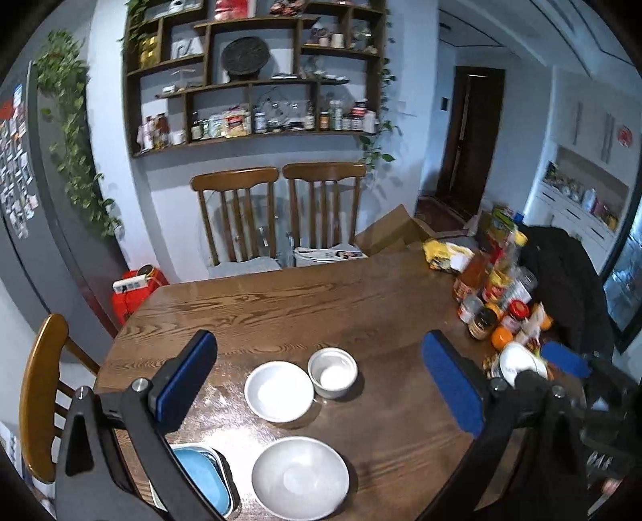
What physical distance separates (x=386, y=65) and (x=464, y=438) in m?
1.597

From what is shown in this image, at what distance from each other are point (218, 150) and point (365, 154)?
2.714 ft

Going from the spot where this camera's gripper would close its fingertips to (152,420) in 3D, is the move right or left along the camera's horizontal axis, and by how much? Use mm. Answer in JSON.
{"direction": "left", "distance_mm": 53}

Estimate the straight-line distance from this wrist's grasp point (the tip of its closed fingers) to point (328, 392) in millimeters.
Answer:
306

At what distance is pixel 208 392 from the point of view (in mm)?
389

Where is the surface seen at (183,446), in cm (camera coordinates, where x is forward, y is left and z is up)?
(27.1, 22.8, -30.4)

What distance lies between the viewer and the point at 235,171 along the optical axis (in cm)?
106.3

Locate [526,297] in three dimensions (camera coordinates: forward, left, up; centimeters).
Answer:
(50.1, -56.0, -10.0)

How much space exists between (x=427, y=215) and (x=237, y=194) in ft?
8.267

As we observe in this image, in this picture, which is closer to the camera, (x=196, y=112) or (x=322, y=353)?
(x=322, y=353)

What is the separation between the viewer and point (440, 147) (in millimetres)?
2976

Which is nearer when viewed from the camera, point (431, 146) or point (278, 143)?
point (278, 143)

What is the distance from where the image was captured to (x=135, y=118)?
800mm

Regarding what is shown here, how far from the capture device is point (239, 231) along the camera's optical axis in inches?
48.06

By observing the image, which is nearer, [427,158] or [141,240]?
[141,240]

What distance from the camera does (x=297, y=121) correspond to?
3.635 ft

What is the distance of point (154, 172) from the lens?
1066 mm

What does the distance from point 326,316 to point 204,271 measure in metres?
1.285

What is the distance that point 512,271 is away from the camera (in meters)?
0.487

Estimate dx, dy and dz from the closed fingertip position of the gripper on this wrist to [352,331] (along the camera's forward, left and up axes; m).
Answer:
(0.403, -0.068, -0.121)

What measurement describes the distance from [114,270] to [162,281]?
345 millimetres

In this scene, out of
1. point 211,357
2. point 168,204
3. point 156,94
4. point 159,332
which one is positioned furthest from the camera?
point 168,204

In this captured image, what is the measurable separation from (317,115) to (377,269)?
79.7 cm

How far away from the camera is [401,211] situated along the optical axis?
163.4 centimetres

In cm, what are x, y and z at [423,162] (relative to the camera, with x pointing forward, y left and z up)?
(147.6, -68.1, 67.7)

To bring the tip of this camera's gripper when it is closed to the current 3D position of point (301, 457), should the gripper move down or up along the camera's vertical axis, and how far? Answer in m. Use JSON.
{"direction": "down", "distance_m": 0.282}

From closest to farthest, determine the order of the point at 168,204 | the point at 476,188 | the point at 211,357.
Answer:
the point at 211,357 → the point at 168,204 → the point at 476,188
